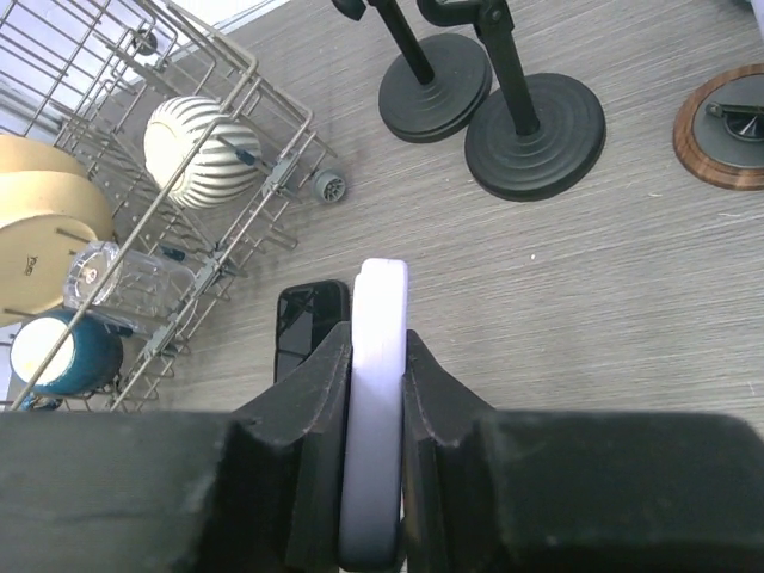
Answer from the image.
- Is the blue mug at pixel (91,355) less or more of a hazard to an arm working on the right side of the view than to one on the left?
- less
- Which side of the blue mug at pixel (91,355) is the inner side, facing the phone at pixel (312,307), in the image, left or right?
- right
